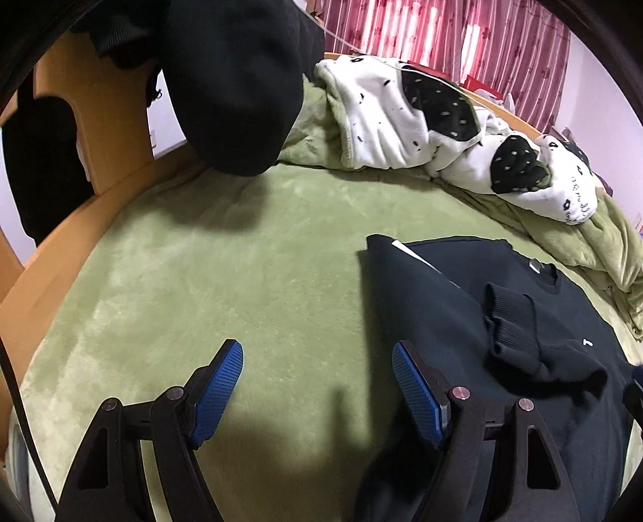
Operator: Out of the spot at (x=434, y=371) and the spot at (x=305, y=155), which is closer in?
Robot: The spot at (x=434, y=371).
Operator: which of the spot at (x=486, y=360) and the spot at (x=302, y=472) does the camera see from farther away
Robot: The spot at (x=486, y=360).
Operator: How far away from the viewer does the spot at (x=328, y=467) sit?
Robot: 5.1 inches.
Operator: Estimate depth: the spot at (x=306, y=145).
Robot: 15.1 inches.
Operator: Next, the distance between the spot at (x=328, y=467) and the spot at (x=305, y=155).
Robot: 16.9 inches.
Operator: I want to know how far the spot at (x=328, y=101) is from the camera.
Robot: 13.4 inches.
